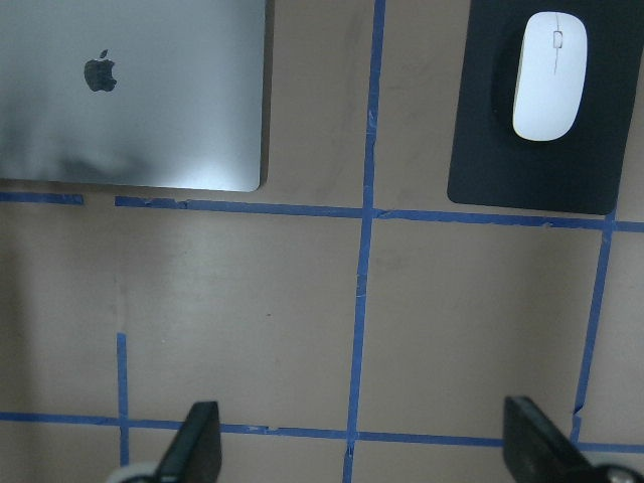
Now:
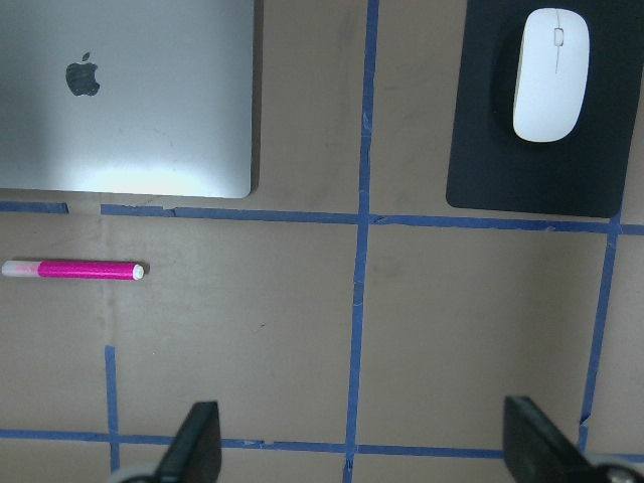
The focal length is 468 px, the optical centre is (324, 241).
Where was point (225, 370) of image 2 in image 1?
[232, 358]
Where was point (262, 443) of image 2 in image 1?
[266, 429]
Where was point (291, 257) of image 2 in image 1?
[297, 249]
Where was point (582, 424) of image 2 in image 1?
[575, 414]
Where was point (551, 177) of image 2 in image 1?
[549, 175]
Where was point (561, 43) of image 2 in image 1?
[560, 45]
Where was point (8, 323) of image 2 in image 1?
[24, 310]
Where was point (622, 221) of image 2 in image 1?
[617, 218]
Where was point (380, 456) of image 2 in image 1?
[381, 443]
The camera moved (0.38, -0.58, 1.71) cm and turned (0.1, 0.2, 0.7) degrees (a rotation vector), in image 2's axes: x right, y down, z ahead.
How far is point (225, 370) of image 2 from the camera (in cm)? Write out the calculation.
Match in image 1: (232, 358)
Lens distortion: small
Corrected for the turn = (232, 358) rotated by (-0.1, -0.2, -0.7) degrees = (232, 360)
Disparity in y = 360 − 370 = -10 px
Pixels from centre = 360 − 241 = 119 px
Depth = (focal length × move down − pixels from centre × move ahead) ÷ disparity = (468 × (-0.58) − 119 × 1.71) ÷ (-10) = (-271.44 − 203.49) ÷ (-10) = -474.93 ÷ (-10) = 47.5 cm
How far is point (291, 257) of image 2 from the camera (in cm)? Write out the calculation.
Match in image 1: (297, 249)
Lens distortion: small
Corrected for the turn = (297, 249) rotated by (-0.1, -0.2, -0.7) degrees = (295, 250)
Disparity in y = 250 − 257 = -7 px, too small to triangulate
Depth by eye ≈ 45.1 cm
